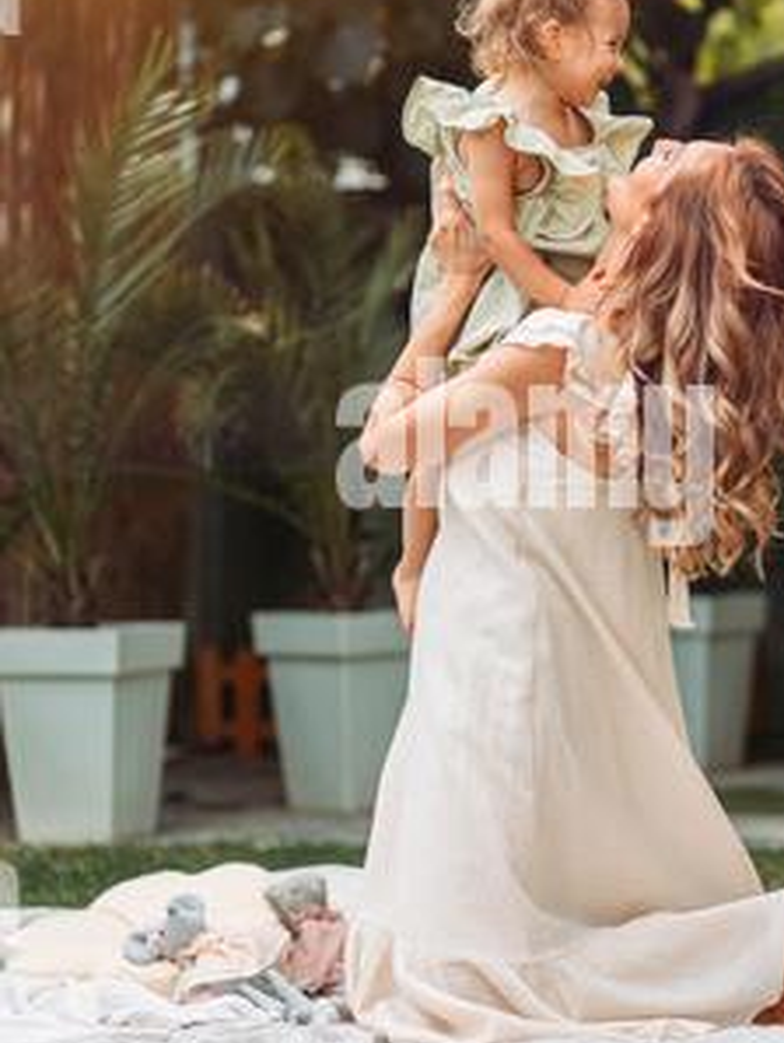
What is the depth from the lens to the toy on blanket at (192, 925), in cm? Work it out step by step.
Edges: (125, 944), (342, 1017)
Physical size across the line of sight ≈ 33.5 cm
Apparent size = √((342 - 125)² + (1017 - 944)²) = 229 px
Focal length ≈ 3080 px
Depth = focal length · physical size / apparent size = 3080 · 33.5 / 229 = 450.6 cm
